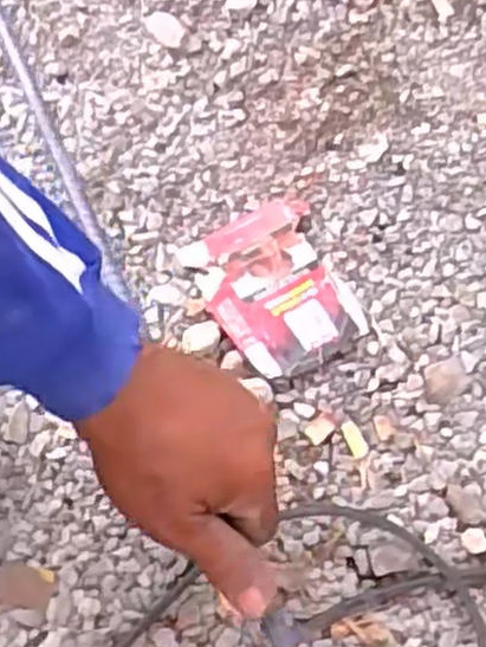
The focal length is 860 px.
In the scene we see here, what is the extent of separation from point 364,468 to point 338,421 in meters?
0.03

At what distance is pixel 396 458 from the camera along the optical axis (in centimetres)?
50.1

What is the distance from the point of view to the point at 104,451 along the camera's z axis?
373 millimetres

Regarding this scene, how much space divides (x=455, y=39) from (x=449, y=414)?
0.947ft

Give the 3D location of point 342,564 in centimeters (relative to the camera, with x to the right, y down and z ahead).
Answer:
(5.6, 13.7, 48.0)

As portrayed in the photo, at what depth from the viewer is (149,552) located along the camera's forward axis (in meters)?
0.49

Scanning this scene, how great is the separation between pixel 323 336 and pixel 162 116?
0.20m

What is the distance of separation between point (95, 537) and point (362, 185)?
0.929 feet

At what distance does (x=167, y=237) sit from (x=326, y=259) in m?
0.10

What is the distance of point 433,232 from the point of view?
0.56 meters

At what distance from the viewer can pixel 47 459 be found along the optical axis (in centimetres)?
51.2

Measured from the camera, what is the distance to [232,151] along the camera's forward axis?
59.1cm

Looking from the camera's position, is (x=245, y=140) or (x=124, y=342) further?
(x=245, y=140)

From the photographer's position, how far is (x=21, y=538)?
0.50 metres

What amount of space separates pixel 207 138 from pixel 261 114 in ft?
0.15

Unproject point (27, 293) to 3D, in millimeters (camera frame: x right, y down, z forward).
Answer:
(-82, -11, 336)

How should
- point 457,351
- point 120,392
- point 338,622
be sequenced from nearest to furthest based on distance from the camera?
point 120,392 < point 338,622 < point 457,351

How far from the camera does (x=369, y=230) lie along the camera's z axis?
1.842ft

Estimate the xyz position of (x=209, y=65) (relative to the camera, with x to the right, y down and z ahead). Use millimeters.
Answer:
(-23, -185, 625)

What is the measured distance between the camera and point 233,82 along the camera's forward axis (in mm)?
617

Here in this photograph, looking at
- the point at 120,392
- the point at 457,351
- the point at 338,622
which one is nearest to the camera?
the point at 120,392

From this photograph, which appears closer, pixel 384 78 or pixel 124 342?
pixel 124 342

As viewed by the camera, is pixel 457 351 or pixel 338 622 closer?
pixel 338 622
